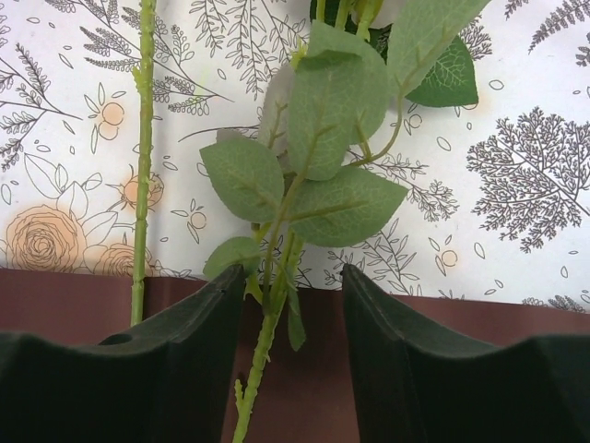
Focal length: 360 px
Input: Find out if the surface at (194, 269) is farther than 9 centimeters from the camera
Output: yes
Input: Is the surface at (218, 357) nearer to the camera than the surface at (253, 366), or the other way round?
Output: the surface at (218, 357)
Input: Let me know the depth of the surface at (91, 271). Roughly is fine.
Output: 17 centimeters
